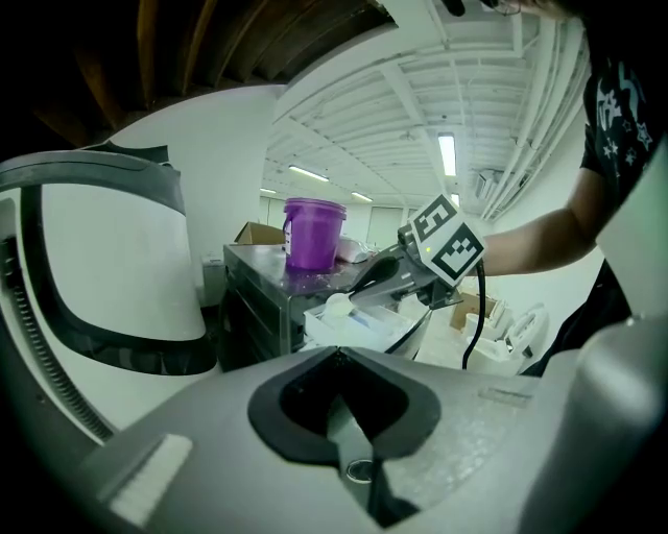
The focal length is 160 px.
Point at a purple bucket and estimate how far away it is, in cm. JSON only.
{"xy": [311, 228], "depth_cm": 35.3}
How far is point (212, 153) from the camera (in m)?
0.925
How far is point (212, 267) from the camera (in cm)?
89.3
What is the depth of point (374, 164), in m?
2.939
